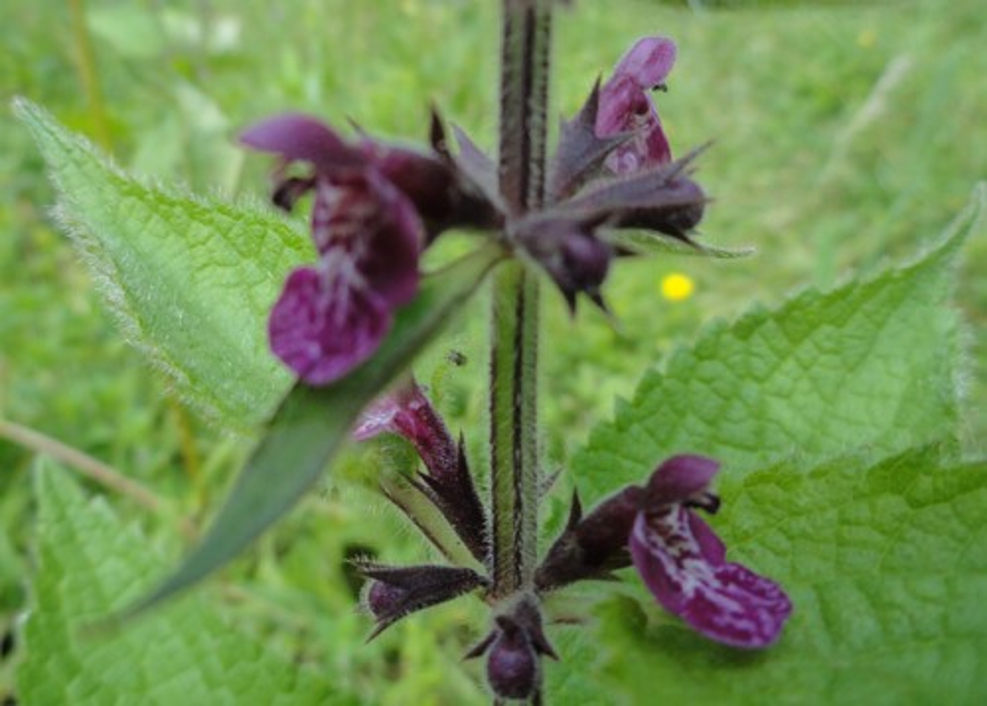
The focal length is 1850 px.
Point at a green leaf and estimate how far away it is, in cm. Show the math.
Pixel: (322, 426)
Endpoints: (125, 616), (492, 245)
Span in the image = √((492 − 125)² + (616 − 245)²) = 522 px
Actual span ≈ 3.4 cm
Depth = focal length × actual span ÷ span in the image = 1850 × 3.4 ÷ 522 = 12.0 cm
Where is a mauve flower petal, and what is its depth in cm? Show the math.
Pixel: (705, 582)
Endpoints: (634, 527), (776, 637)
Span in the image = √((776 − 634)² + (637 − 527)²) = 180 px
Actual span ≈ 1.4 cm
Depth = focal length × actual span ÷ span in the image = 1850 × 1.4 ÷ 180 = 14.4 cm
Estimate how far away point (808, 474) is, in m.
0.15
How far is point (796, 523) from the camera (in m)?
0.15
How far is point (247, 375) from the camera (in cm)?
16.2
